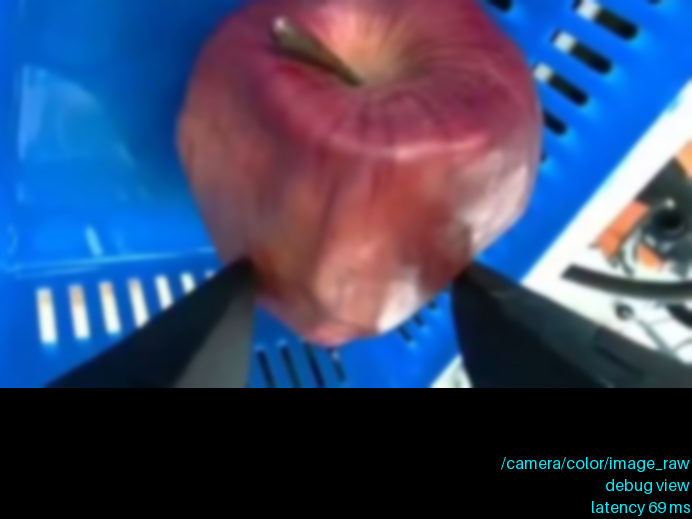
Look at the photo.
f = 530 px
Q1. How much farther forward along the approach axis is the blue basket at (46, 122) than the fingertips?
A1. 1.6 inches

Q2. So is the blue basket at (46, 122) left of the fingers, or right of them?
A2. Left

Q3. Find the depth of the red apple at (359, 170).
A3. 3.5 inches

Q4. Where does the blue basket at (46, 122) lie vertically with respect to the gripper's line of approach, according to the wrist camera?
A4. Up by 1.0 inches

